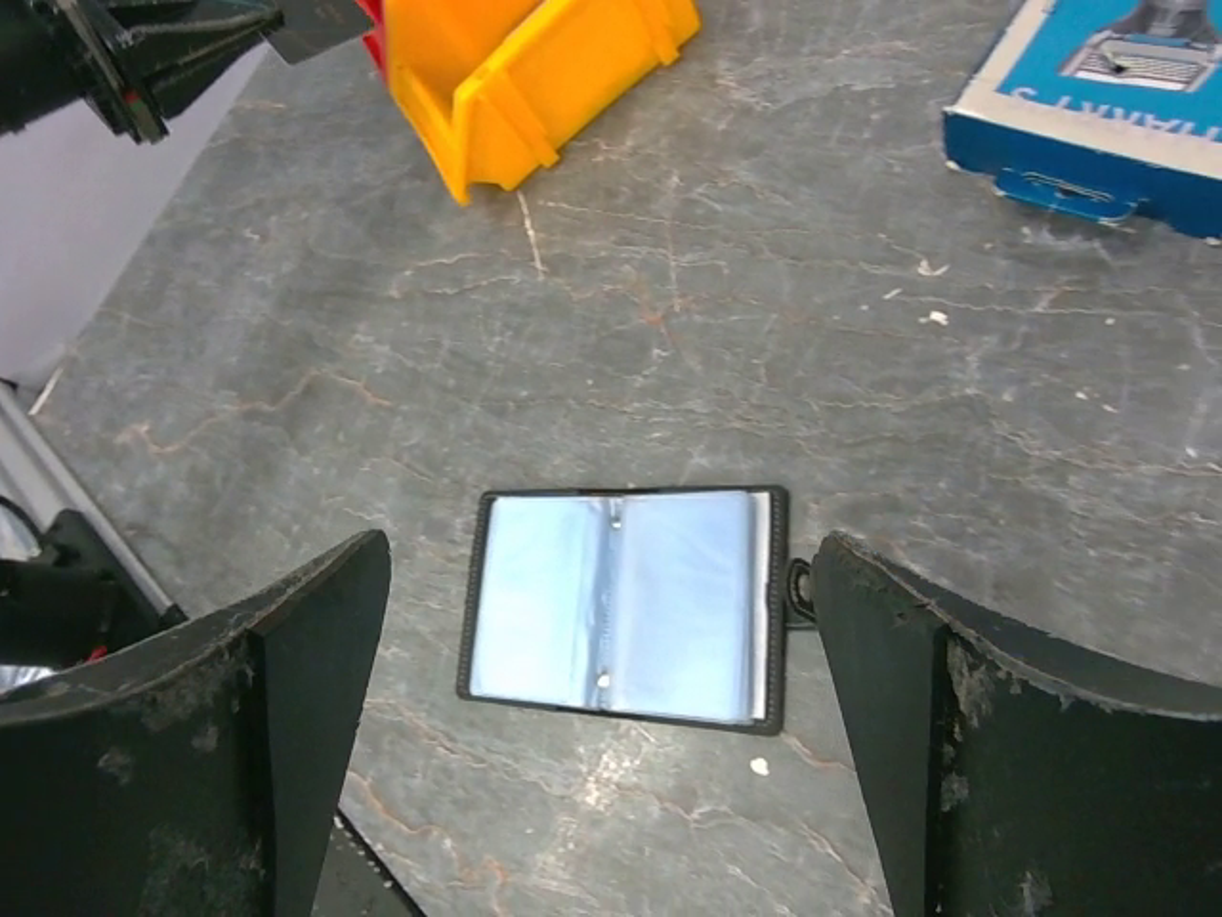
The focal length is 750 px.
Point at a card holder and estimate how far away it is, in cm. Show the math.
Position in the image: (621, 602)
Endpoints: (619, 716), (627, 492)
Span in pixels = sqrt((627 - 619)**2 + (716 - 492)**2) = 224 px
Real span ~ 10.0 cm
Distance from the camera = focal length * real span / span in pixels = 750 * 10.0 / 224 = 33.5 cm
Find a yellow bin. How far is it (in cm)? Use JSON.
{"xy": [493, 81], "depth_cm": 37.9}
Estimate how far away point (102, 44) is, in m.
0.34
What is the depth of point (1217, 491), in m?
0.26
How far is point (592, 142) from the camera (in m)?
0.44
